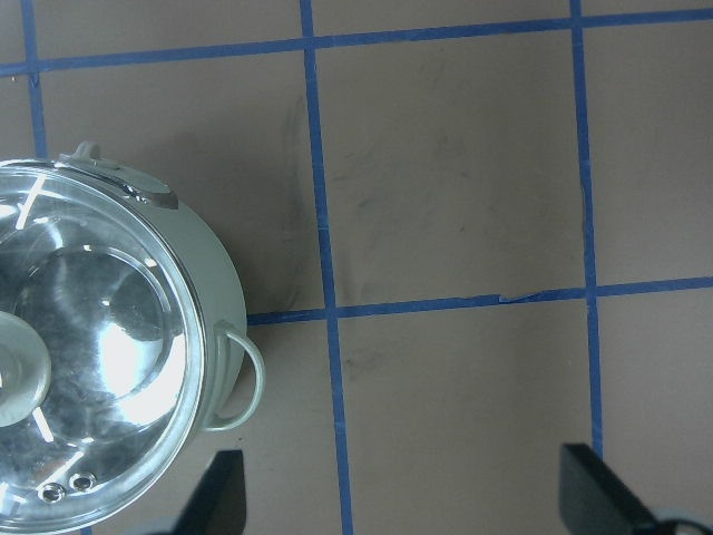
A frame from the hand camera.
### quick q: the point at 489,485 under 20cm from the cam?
no

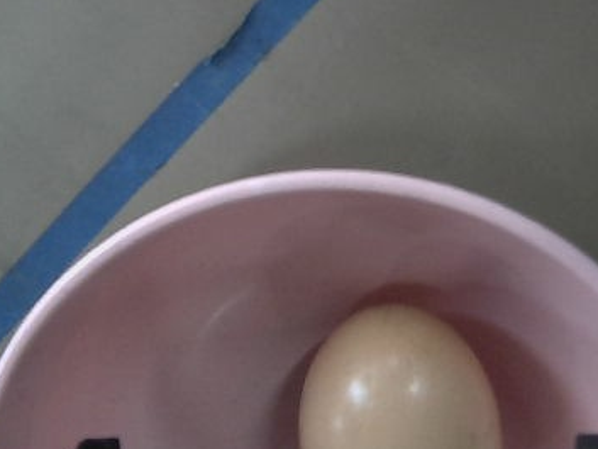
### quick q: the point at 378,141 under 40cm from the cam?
yes

